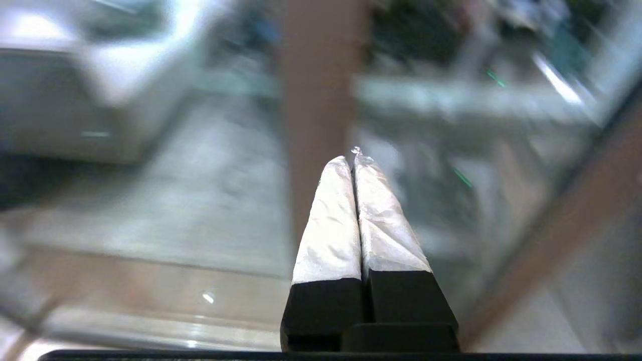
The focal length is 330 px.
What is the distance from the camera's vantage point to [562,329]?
1.08 m
